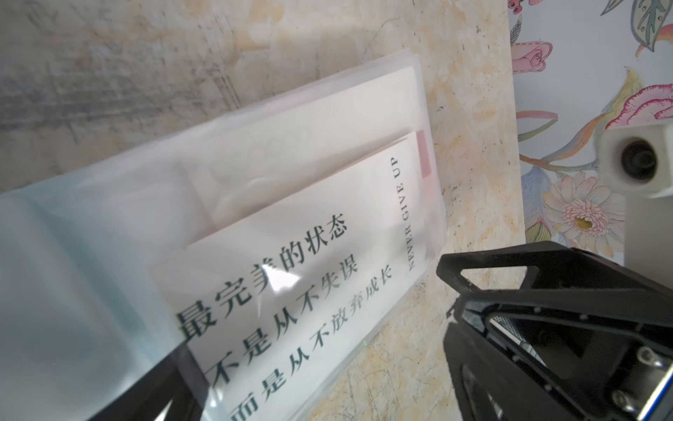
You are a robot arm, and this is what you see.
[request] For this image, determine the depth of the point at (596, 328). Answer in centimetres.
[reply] 9.7
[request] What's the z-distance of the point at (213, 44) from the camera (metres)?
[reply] 0.117
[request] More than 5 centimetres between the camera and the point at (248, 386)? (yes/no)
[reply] yes
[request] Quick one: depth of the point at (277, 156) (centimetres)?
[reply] 10.2
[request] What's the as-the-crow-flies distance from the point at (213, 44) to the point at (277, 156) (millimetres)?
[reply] 67
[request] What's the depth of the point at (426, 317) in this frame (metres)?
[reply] 0.232
